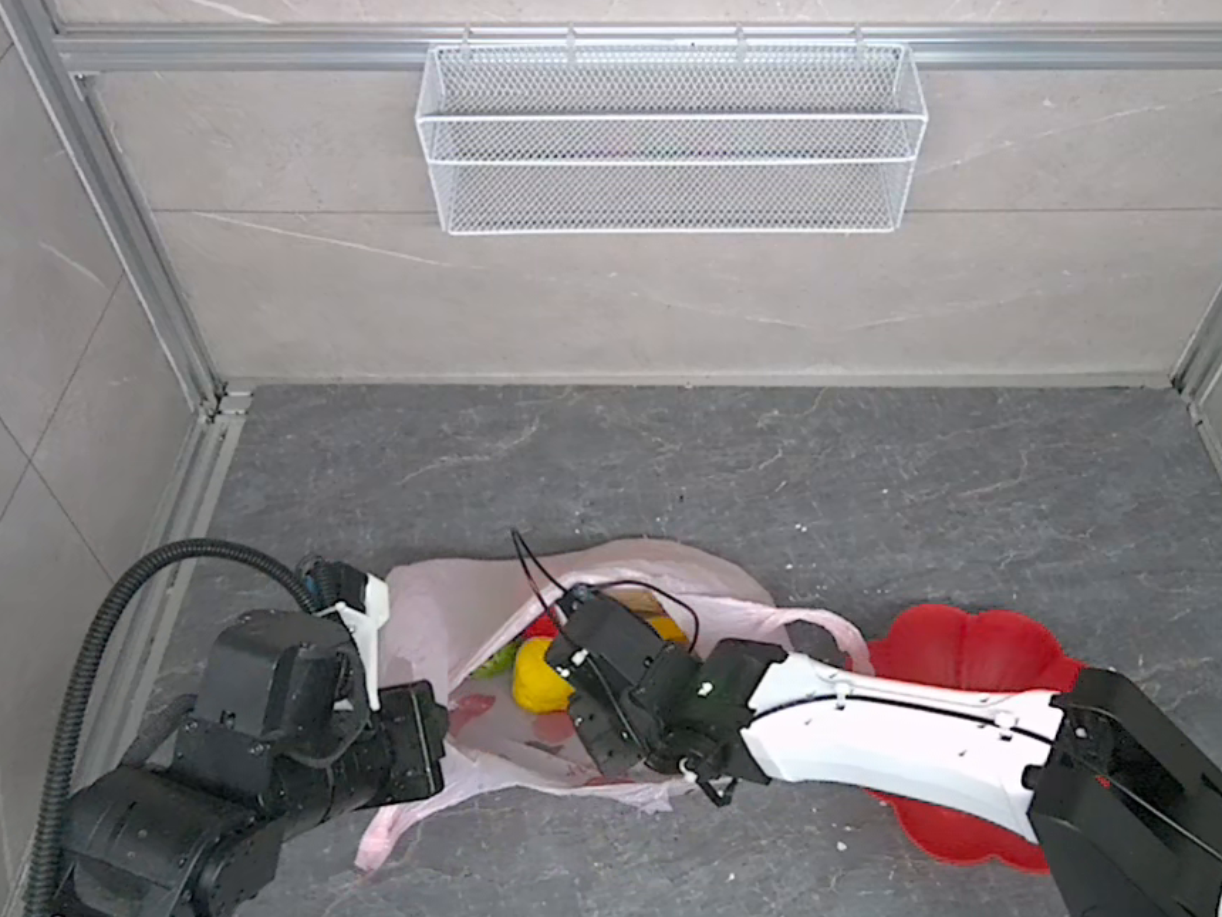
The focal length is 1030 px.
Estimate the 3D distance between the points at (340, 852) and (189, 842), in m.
0.469
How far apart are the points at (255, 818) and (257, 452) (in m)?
0.759
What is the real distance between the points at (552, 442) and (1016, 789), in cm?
76.6
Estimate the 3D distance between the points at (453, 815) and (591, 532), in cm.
32.5
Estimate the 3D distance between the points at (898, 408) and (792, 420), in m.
0.129
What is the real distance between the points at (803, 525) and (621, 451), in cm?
22.2
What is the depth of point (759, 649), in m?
0.649
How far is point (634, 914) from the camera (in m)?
0.849
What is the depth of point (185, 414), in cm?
125.7
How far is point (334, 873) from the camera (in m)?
0.871
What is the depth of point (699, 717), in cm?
62.5
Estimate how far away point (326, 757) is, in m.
0.559
